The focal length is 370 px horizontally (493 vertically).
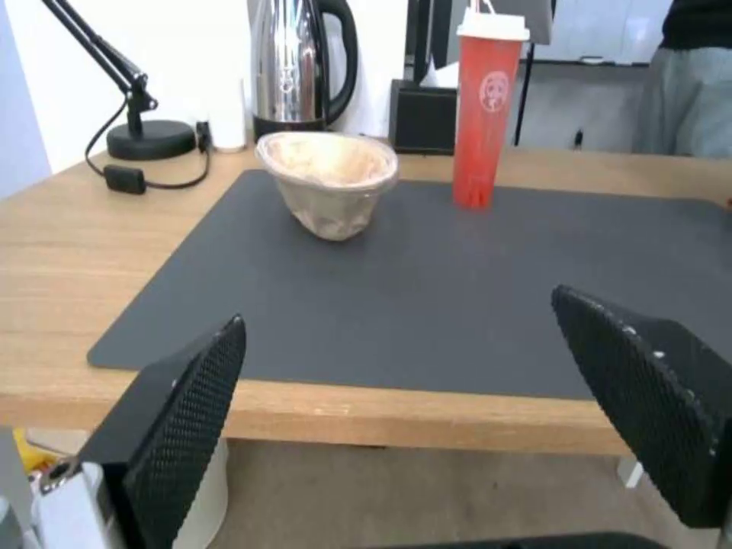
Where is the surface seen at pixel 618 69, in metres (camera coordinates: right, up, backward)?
(1.902, 1.215, -2.807)

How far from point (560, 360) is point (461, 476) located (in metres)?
0.919

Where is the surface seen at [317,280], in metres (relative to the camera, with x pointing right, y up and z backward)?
(-0.047, 0.002, -0.378)

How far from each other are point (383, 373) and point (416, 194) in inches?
13.12

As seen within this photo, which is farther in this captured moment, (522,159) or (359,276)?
(522,159)

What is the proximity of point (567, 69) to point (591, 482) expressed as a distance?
2545 millimetres

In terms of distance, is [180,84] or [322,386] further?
[180,84]

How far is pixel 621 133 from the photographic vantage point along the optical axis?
2.990m

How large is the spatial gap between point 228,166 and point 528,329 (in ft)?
1.724

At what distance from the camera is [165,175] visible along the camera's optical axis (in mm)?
601

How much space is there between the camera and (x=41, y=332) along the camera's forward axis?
30.5 cm

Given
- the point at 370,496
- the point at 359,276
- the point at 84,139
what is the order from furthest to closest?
the point at 370,496, the point at 84,139, the point at 359,276

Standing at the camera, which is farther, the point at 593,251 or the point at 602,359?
the point at 593,251

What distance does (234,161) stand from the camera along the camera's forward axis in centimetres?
67.1

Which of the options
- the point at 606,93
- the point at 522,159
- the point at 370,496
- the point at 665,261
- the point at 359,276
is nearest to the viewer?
the point at 359,276

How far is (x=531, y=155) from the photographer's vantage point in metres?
0.790

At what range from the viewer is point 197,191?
55.2 centimetres

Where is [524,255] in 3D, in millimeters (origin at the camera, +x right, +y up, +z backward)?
(185, 24, -437)

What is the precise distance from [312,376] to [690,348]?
0.229m

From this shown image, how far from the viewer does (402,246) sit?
0.441 m

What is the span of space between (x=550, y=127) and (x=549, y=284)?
3.101 m

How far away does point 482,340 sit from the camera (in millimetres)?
318

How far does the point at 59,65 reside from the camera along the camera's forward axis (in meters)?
0.831
